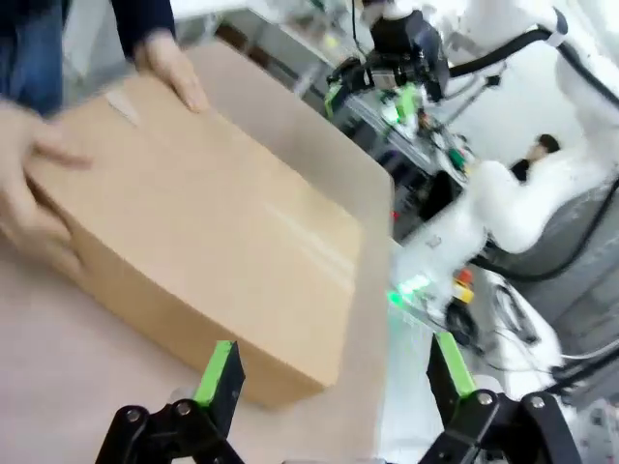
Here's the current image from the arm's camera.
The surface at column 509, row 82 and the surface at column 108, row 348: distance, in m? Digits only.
3.48
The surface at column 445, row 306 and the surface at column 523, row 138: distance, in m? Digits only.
2.90
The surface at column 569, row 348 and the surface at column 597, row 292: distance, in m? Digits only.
0.50
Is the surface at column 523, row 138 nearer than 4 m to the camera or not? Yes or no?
yes
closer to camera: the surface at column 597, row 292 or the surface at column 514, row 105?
surface at column 597, row 292
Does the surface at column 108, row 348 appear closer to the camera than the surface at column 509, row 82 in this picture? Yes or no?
yes
